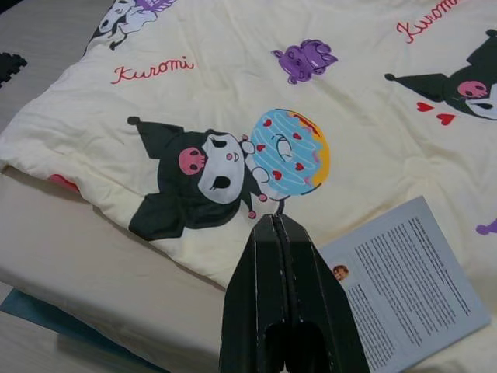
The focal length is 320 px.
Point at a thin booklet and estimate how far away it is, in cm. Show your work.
Position in the image: (415, 284)
Endpoints: (366, 224), (434, 352)
Size in pixels = sqrt((434 - 366)^2 + (352 - 224)^2) = 145 px
Real size: about 13.6 cm
Depth = focal length * real size / size in pixels = 320 * 13.6 / 145 = 30.0 cm
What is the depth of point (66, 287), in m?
0.40
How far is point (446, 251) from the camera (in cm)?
32.2
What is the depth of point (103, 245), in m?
0.42
